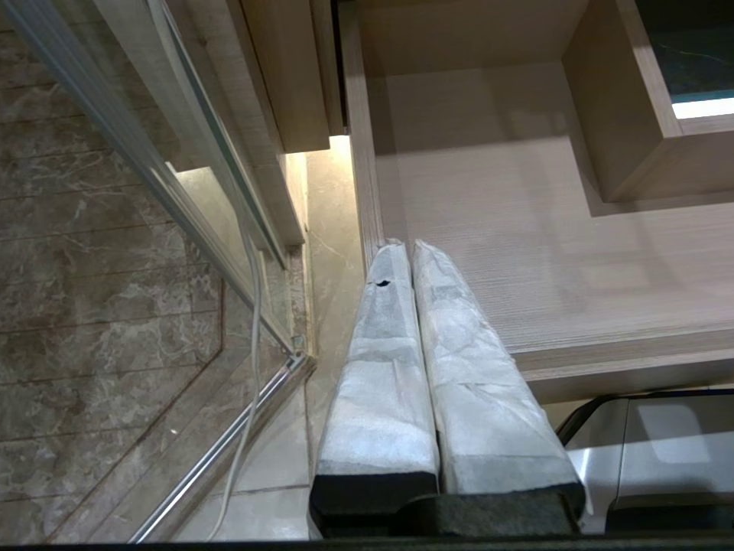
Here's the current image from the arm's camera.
Please identify which of the point at [438, 33] and the marble floor at [27, 306] is nearest the camera.
=> The point at [438, 33].
Please identify which of the point at [321, 95] and the point at [199, 274] is nearest the camera.
=> The point at [321, 95].
Please identify which of the point at [289, 413] and the point at [363, 127] is nearest the camera.
=> The point at [363, 127].
